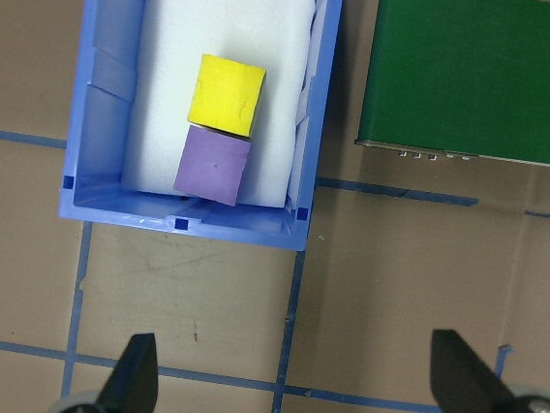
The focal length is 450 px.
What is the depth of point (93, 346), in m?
0.508
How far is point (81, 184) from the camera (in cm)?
37.4
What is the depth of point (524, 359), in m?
0.494
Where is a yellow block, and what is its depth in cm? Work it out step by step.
Location: (228, 88)
Opposite edges: (217, 128), (234, 61)
Apparent span = √((234 - 217)² + (128 - 61)²) = 69 px
Actual span ≈ 6.2 cm
Depth = focal length × actual span / apparent span = 450 × 6.2 / 69 = 40.4 cm
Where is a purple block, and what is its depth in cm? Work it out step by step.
Location: (212, 161)
Opposite edges: (204, 197), (220, 134)
Apparent span = √((220 - 204)² + (197 - 134)²) = 65 px
Actual span ≈ 5.9 cm
Depth = focal length × actual span / apparent span = 450 × 5.9 / 65 = 40.8 cm
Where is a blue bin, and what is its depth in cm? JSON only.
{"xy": [94, 197], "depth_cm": 40.0}
